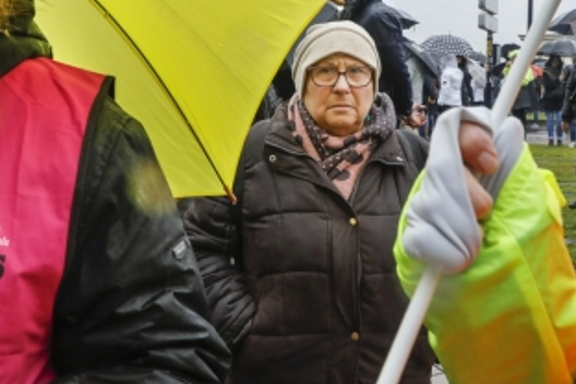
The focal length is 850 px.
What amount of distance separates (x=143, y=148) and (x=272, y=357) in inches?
55.0

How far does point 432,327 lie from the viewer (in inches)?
53.2

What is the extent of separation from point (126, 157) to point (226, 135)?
2.18 feet

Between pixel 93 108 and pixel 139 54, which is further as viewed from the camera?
pixel 139 54

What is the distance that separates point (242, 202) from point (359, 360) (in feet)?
2.11

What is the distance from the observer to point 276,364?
9.17 ft

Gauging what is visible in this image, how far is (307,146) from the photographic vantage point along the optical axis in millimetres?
2902

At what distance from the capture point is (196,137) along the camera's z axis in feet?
6.92

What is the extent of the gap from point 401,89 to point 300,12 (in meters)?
3.40

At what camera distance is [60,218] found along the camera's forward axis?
4.57ft

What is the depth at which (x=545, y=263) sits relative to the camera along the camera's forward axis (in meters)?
1.30

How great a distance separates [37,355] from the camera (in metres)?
1.44

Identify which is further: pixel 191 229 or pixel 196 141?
pixel 191 229

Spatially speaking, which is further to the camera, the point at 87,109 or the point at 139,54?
the point at 139,54

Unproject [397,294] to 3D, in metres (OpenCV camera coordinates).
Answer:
(0.36, 0.33, 2.76)

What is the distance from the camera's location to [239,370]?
287 cm

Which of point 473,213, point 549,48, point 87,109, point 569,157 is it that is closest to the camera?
point 473,213

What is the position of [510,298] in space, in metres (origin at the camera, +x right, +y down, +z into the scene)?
(0.33, 0.16, 1.27)

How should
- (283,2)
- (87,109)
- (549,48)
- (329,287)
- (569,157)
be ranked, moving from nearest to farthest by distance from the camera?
(87,109)
(283,2)
(329,287)
(569,157)
(549,48)

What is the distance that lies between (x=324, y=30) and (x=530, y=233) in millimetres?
2003

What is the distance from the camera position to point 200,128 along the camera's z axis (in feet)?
6.86

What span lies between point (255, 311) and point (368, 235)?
0.45 m

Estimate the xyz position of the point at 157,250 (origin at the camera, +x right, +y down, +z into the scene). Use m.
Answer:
(-0.23, 0.10, 1.49)
